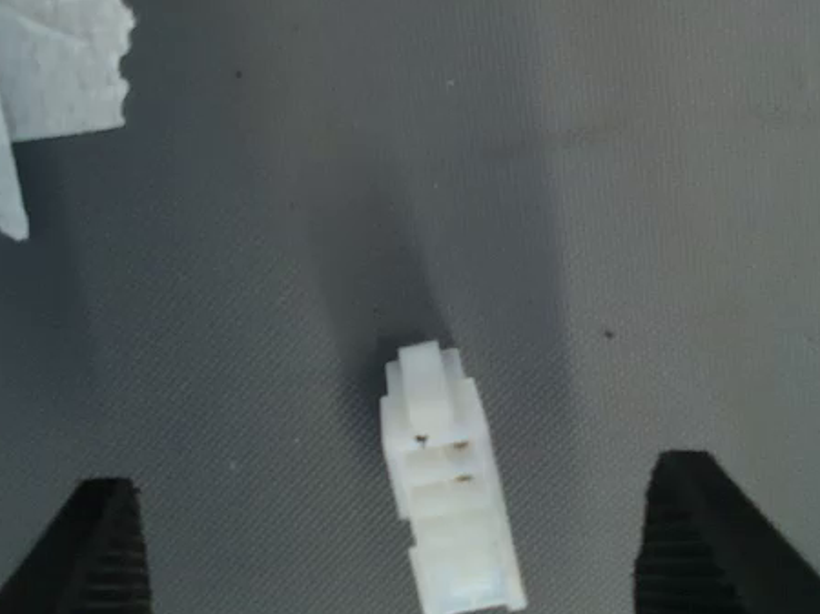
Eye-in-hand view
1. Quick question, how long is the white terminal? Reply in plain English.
Somewhere around 3.2 centimetres.
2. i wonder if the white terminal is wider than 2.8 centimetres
no
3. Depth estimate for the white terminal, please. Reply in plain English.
About 12.5 centimetres from the camera.
